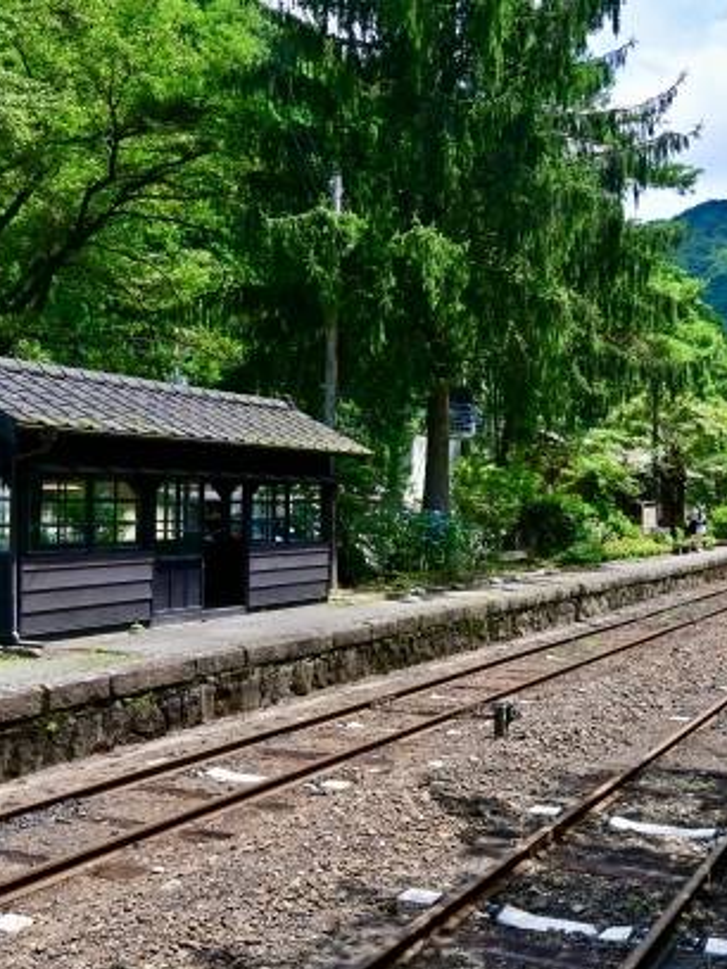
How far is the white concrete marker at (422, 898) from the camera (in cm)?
592.2
